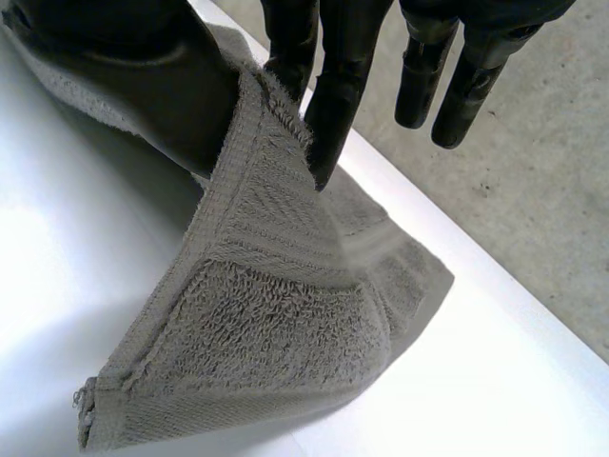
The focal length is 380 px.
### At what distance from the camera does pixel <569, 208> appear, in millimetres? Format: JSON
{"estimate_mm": 550}

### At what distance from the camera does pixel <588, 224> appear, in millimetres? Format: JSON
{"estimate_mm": 540}

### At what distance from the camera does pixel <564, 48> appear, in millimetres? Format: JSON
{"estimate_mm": 527}

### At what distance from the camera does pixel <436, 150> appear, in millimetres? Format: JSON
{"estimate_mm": 645}

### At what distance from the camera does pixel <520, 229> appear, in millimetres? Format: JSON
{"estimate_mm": 590}

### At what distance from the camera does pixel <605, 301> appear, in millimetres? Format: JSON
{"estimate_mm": 541}

